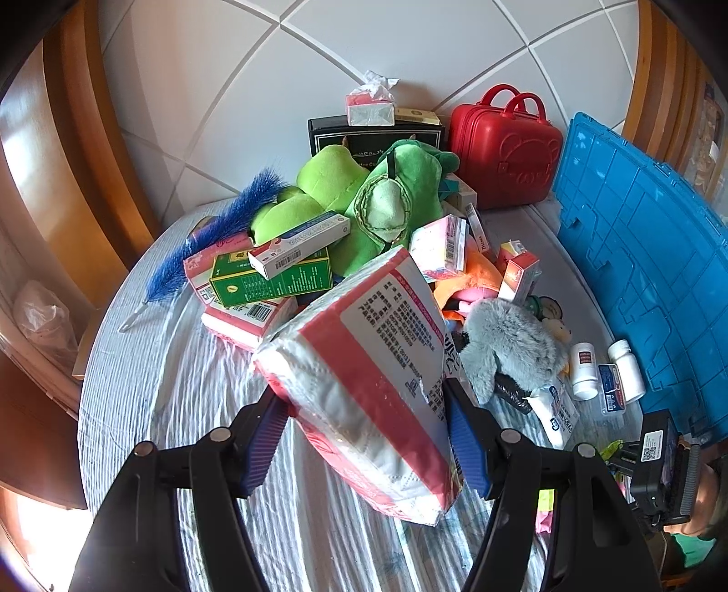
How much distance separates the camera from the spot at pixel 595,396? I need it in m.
about 0.305 m
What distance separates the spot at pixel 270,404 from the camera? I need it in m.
about 0.090 m
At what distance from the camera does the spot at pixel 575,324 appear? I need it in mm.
about 383 mm
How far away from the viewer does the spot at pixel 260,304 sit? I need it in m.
about 0.357 m
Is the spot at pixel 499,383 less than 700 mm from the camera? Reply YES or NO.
YES
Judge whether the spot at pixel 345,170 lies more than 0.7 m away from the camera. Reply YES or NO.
NO
